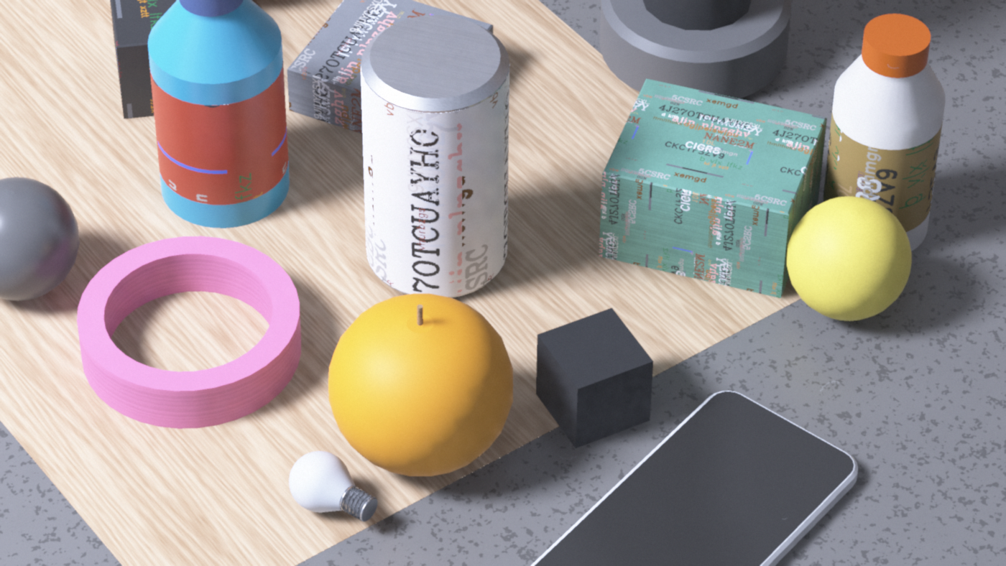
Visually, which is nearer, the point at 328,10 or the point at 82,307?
the point at 82,307

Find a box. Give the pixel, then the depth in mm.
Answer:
(710, 187), 1414 mm

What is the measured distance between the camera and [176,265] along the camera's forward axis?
1426 millimetres

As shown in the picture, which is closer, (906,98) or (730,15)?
(906,98)

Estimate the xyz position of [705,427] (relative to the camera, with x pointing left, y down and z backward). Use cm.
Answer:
(-9.0, 6.4, -136.8)

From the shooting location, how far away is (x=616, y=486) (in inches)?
52.85

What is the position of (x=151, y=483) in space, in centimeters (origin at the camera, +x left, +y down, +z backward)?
(15.3, 8.7, -135.2)

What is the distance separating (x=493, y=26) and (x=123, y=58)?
198 mm

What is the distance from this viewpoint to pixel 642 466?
1.35 m

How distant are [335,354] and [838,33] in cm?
38.0

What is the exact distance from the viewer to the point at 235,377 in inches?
53.75

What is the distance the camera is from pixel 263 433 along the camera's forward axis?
137.4 centimetres

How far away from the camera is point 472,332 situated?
1.32m

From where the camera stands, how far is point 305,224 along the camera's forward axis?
1.47m

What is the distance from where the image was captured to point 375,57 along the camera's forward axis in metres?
1.37

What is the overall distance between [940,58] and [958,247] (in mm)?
140

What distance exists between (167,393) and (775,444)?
268 millimetres
